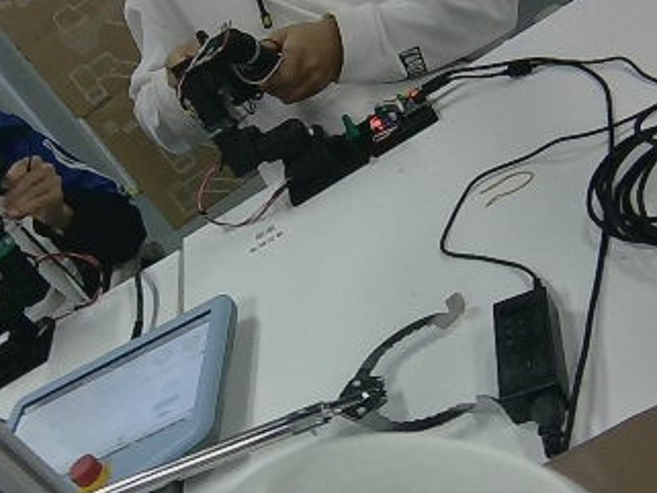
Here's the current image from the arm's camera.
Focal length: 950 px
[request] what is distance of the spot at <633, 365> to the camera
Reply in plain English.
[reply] The spot at <633, 365> has a depth from the camera of 67.5 cm.
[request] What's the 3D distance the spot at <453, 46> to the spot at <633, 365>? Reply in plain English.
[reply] Measured in 3D, the distance from the spot at <453, 46> to the spot at <633, 365> is 76.4 cm.
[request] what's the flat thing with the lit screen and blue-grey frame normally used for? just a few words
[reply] displaying information
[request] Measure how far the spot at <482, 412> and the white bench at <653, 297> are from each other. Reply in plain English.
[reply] A string stretched from the spot at <482, 412> to the white bench at <653, 297> would measure 15.5 cm.
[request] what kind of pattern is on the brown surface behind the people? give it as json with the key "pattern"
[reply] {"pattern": "pale outlined shapes"}
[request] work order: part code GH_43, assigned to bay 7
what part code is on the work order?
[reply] the part code is GH_43.
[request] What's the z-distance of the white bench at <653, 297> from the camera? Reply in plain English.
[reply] The camera's distance to the white bench at <653, 297> comes out to 71.3 cm.
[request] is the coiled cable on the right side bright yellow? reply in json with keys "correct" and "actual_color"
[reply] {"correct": false, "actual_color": "black"}
